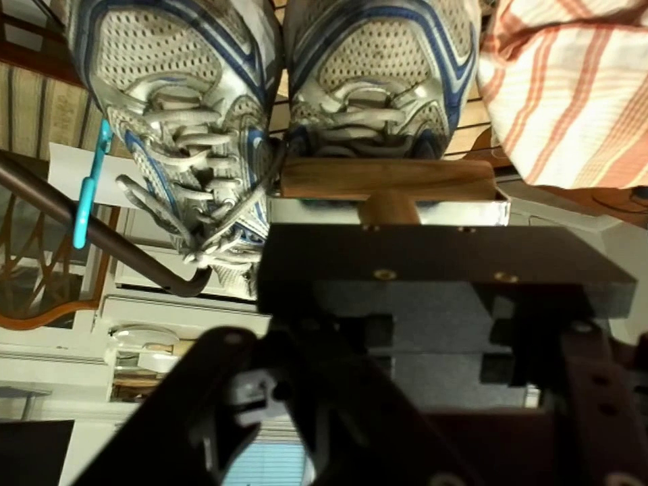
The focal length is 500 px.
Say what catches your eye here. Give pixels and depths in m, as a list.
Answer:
- light-brown wooden roller (388,178): 0.217 m

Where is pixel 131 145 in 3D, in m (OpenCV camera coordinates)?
(-0.108, -0.055, 0.277)

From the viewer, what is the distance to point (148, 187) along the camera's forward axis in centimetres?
30.0

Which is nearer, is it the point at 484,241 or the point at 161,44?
the point at 484,241

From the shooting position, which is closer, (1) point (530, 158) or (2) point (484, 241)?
(2) point (484, 241)

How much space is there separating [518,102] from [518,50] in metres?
0.04

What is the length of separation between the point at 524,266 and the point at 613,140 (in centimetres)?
26.2

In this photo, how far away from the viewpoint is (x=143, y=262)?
1.127 ft

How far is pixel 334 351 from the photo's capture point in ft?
0.36

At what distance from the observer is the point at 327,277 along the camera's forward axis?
0.12 metres

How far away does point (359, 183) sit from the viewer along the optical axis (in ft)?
0.71

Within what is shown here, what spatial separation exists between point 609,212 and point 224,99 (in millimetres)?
1167

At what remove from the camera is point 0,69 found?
3.982 feet

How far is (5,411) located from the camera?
172.6 centimetres

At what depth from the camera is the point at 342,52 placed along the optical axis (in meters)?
0.23

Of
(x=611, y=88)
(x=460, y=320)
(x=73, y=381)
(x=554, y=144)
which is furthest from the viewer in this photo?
(x=73, y=381)

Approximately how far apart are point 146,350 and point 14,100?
3.181ft

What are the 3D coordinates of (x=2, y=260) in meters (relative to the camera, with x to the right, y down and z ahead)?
(-1.024, 0.057, 1.568)
